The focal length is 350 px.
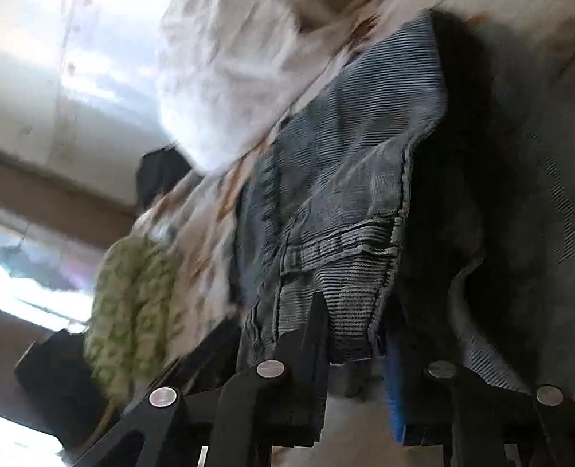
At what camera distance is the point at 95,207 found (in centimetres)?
133.7

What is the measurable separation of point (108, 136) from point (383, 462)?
1.343 meters

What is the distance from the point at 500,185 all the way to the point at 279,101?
38.5 cm

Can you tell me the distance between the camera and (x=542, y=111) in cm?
14.6

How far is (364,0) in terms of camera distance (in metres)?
0.406

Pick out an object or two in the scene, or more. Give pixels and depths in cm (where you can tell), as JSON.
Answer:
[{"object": "pants", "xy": [348, 172]}, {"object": "pillow", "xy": [227, 57], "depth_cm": 45.5}]

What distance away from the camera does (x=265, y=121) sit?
0.512m

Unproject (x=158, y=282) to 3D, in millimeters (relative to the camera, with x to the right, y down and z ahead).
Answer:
(-279, 106, 718)

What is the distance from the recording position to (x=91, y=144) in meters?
1.225

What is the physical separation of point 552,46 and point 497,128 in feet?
0.225

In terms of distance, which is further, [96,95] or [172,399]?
[96,95]

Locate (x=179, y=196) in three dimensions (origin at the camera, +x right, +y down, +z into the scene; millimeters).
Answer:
(-251, -81, 788)

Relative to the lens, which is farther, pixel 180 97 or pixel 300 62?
pixel 180 97

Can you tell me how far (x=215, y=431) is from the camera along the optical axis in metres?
0.065

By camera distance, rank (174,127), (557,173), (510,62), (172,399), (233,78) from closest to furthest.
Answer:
(172,399) → (557,173) → (510,62) → (233,78) → (174,127)

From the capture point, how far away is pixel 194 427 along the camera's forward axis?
74 millimetres

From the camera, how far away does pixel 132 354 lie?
0.612 m

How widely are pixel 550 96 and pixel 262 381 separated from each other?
196 millimetres
